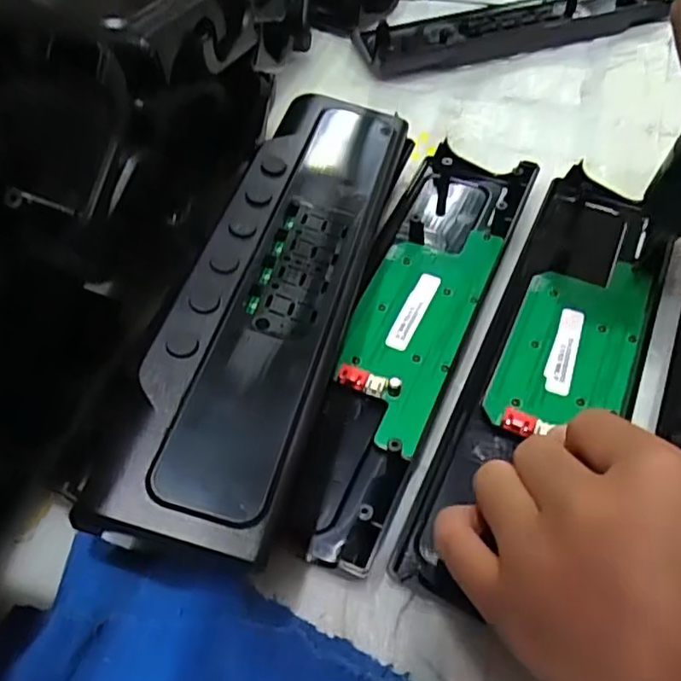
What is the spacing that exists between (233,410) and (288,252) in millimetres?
81

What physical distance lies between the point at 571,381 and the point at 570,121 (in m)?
0.209

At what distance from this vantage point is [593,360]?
0.282 m

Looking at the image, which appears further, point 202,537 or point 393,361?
point 393,361

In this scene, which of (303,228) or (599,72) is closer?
(303,228)

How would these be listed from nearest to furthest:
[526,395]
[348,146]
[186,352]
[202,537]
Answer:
[202,537], [186,352], [526,395], [348,146]

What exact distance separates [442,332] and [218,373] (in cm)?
11.9

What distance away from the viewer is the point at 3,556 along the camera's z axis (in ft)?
0.836

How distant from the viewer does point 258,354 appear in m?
0.233

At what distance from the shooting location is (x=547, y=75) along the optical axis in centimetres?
42.6

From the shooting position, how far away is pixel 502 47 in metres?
0.436

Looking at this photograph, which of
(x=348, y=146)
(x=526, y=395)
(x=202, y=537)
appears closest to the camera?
(x=202, y=537)

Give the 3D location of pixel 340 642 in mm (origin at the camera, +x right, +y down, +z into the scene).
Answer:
(0, 110, 225)

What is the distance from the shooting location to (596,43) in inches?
17.57

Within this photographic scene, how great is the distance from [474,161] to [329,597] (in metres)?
0.262

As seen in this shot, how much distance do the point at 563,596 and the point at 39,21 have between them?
0.842ft

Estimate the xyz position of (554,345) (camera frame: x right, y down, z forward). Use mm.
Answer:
(98, 2, 285)

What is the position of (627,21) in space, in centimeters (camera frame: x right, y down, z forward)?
(20.9, -23.2, 45.1)

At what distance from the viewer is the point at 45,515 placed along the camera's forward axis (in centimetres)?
25.9

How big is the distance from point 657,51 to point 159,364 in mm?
412

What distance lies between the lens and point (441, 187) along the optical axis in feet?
1.207

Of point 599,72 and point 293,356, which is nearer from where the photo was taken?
point 293,356

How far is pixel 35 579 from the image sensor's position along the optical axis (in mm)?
244
